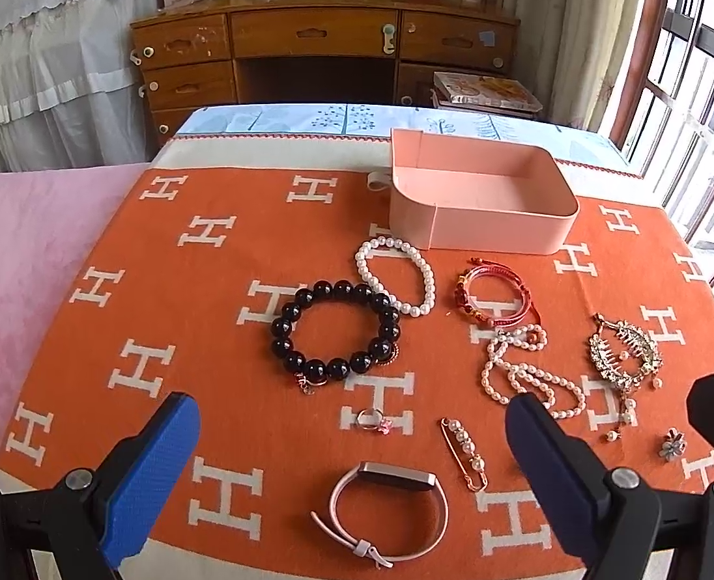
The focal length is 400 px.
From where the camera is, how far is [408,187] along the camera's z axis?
1.306 feet

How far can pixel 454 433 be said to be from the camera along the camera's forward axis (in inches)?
9.36

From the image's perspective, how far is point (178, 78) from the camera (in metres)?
1.060

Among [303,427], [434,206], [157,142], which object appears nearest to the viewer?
[303,427]

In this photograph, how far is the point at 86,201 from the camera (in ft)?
1.948

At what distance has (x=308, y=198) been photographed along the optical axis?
388mm

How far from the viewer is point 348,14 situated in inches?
36.09

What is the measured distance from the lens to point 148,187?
1.333 ft

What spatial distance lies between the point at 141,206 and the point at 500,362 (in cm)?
38.2

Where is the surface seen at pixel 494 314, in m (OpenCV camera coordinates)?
(0.107, 0.020, 0.300)

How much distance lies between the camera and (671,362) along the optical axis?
0.862 ft

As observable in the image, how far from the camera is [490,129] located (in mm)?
505

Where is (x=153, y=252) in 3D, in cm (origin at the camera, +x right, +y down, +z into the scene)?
(-19.0, -3.4, 33.8)

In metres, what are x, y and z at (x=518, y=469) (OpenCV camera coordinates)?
(0.102, 0.114, 0.220)

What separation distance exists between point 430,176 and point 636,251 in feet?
0.796

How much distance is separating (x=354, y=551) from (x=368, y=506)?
0.035m

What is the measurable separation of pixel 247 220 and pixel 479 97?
70.4 cm

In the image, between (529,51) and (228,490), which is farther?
(529,51)

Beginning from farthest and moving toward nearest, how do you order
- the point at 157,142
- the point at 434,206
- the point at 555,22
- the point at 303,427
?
the point at 157,142, the point at 555,22, the point at 434,206, the point at 303,427

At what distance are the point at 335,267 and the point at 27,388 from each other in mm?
288

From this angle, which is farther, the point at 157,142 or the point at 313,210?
the point at 157,142

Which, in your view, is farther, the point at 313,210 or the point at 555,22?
the point at 555,22

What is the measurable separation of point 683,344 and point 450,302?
0.233 m
